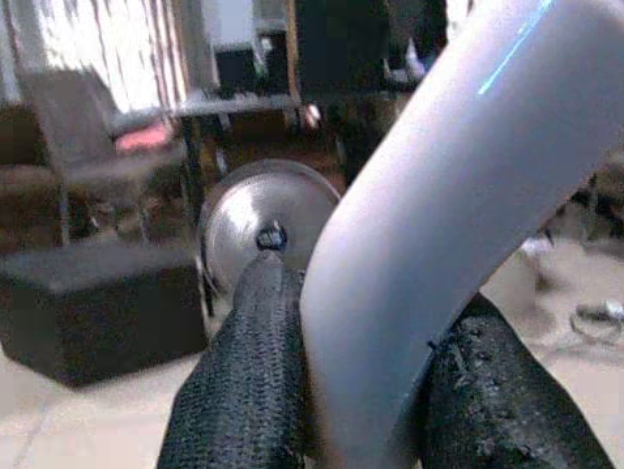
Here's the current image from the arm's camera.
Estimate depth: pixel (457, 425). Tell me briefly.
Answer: The camera sees pixel (457, 425) at a depth of 6.2 cm.
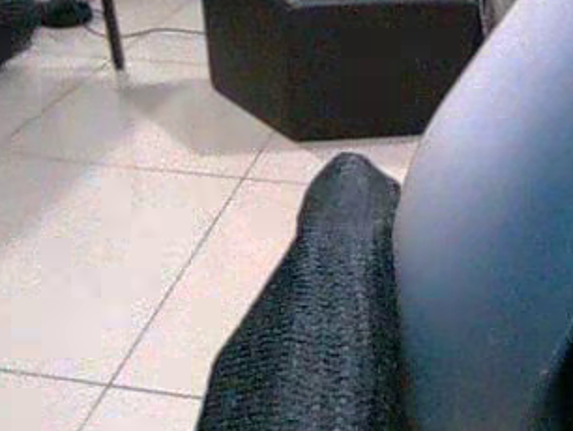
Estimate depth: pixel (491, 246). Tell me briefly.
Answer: The camera sees pixel (491, 246) at a depth of 6.2 cm.
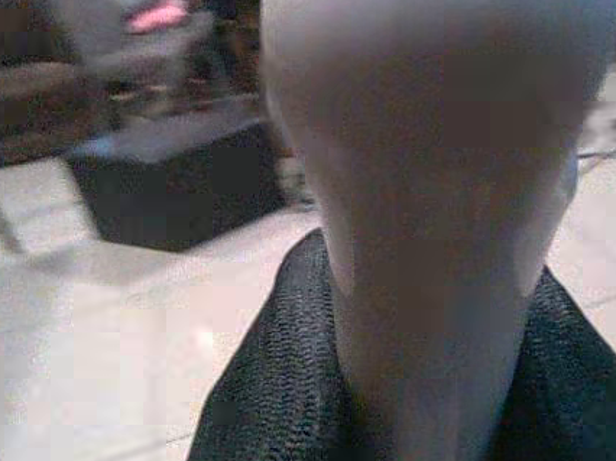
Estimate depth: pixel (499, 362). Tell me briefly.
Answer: The camera sees pixel (499, 362) at a depth of 5.7 cm.
